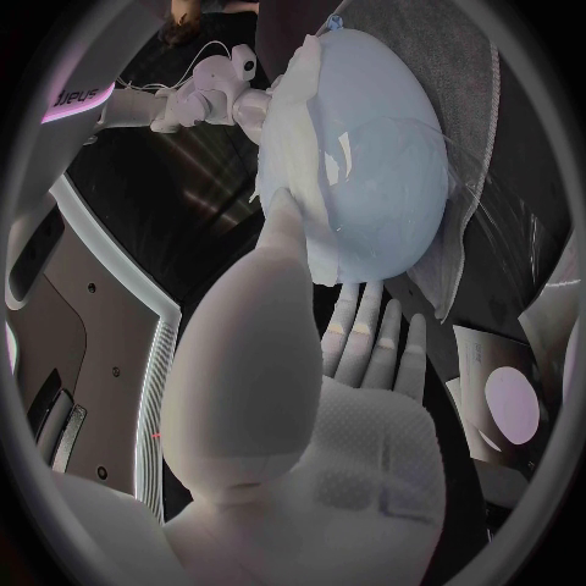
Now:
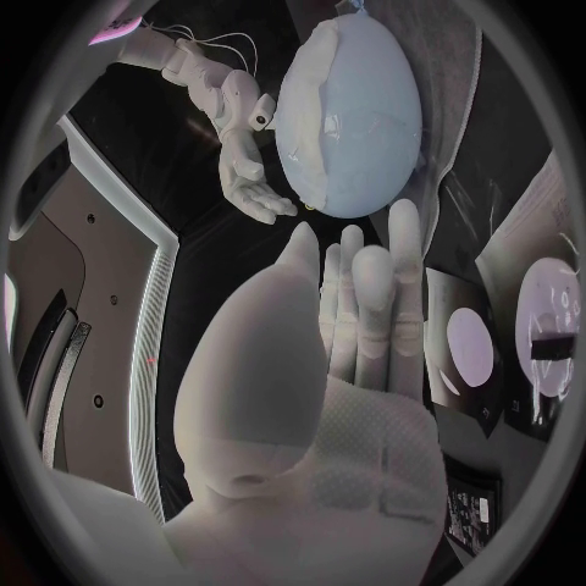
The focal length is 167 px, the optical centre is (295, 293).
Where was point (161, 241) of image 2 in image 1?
[163, 311]
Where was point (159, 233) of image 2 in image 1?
[160, 303]
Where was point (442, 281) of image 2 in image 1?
[475, 339]
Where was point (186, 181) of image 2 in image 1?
[184, 251]
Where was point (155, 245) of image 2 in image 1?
[157, 316]
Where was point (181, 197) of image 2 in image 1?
[181, 267]
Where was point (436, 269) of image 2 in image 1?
[466, 326]
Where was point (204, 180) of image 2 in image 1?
[202, 249]
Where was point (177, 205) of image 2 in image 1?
[178, 275]
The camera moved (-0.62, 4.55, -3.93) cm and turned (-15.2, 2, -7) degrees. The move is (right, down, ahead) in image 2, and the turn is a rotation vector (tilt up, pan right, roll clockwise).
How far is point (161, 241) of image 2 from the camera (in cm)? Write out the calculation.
In image 1: (163, 311)
Lens distortion: too large to triangulate
Depth by eye ~ 130.6 cm
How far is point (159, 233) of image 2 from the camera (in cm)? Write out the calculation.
In image 1: (160, 303)
Lens distortion: too large to triangulate
Depth by eye ~ 127.7 cm
